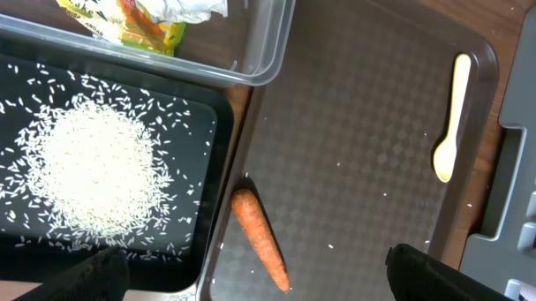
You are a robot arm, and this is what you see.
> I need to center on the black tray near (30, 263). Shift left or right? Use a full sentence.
In the photo, the black tray near (30, 263) is found to the left of the gripper.
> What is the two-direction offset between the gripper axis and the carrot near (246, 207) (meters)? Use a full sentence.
The gripper should go 0.008 meters to the left and 0.101 meters down.
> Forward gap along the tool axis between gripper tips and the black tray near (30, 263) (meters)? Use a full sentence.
Along the tool axis, the black tray near (30, 263) sits beyond the tool tip by 0.115 meters.
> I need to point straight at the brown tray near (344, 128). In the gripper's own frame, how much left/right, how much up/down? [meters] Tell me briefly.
It's 0.103 meters to the right and 0.041 meters down.
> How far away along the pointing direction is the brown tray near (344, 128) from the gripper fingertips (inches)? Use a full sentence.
The fingertips would draw level with the brown tray near (344, 128) after a forward move of 9.5 inches.
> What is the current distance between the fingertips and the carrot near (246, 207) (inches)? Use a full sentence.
The Euclidean distance from the gripper fingertips to the carrot near (246, 207) is 7.8 inches.
